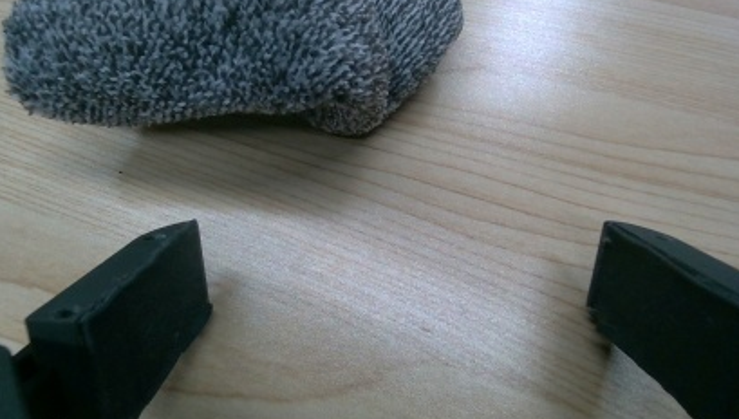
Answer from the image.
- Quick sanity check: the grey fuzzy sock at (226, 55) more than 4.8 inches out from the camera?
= No.
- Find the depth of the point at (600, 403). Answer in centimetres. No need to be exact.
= 9
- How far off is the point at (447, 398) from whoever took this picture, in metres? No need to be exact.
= 0.09
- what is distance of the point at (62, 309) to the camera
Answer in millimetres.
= 50
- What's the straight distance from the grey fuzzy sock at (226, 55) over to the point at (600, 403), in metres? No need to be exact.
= 0.11
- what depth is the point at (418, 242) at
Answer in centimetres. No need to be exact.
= 10
